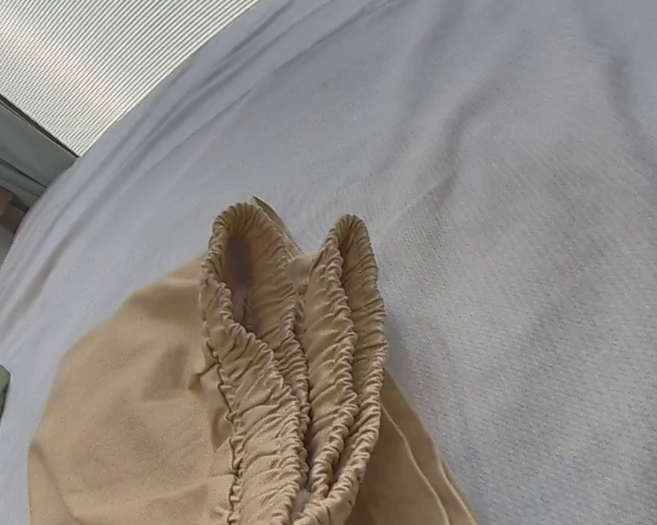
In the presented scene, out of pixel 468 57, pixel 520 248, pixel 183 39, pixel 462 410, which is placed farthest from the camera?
pixel 183 39

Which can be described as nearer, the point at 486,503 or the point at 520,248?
the point at 486,503

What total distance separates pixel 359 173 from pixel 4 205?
1.380 m

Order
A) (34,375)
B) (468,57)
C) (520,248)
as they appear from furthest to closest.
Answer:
(34,375)
(468,57)
(520,248)

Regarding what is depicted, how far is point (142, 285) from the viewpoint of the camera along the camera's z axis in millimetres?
308

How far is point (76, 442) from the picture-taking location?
157mm

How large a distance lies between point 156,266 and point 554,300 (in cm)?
28.7

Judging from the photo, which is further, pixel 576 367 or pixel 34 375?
pixel 34 375

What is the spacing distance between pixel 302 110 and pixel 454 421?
11.00 inches

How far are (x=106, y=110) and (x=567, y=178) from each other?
1.342 metres

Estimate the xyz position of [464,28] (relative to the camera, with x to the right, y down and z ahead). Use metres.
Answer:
(0.102, -0.175, 0.278)

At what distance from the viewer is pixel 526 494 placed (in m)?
0.098

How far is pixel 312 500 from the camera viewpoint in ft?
0.274

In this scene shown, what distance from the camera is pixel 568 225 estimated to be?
0.142 meters

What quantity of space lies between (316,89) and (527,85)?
0.188 meters

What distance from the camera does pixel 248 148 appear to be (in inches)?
13.42

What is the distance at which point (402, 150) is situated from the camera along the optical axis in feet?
0.728

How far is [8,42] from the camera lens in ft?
2.983

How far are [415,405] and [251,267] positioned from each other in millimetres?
79

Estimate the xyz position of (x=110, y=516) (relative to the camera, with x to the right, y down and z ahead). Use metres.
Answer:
(-0.084, 0.096, 0.119)

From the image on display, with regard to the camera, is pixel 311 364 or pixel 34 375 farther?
pixel 34 375

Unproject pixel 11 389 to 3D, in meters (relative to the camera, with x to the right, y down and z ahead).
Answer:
(-0.395, 0.143, 0.385)

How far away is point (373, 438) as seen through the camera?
9.7cm
